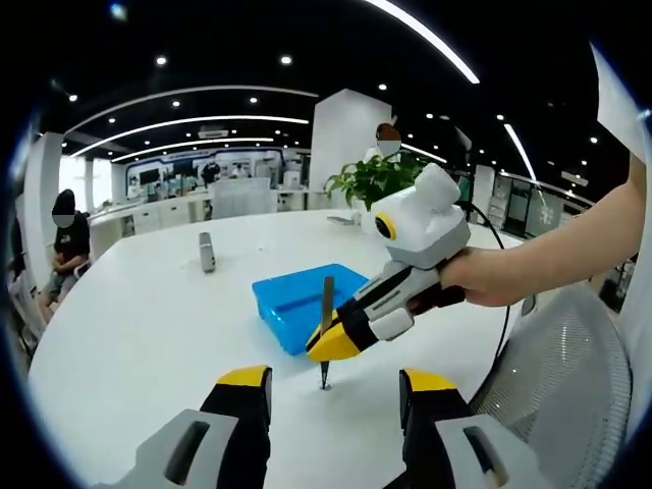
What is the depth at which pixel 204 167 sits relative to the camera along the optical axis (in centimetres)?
400.5

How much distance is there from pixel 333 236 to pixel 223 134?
5.17 meters

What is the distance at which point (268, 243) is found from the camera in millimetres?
642

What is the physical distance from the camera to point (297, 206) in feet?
12.47

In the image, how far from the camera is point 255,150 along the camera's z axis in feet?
14.34

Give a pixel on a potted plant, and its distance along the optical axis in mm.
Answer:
[372, 178], 694 mm

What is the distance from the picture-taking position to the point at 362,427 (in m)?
0.16

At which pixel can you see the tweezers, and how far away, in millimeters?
(326, 306), 184 millimeters

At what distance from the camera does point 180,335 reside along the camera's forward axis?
244 mm

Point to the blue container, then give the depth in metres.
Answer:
(295,306), 0.342 metres

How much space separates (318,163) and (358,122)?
0.96 metres

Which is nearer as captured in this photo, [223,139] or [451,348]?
[451,348]

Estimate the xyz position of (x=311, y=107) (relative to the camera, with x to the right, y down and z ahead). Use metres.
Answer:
(-0.552, -3.334, 3.638)

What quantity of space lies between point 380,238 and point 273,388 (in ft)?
2.16

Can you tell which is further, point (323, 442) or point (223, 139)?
point (223, 139)

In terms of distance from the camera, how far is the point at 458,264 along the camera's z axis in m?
0.16

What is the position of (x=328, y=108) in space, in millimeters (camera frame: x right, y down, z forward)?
(-140, -2509, 2782)

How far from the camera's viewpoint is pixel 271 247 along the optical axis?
2.041 feet

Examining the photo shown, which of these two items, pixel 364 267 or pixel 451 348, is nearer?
pixel 451 348

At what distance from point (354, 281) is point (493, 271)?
24.8 centimetres
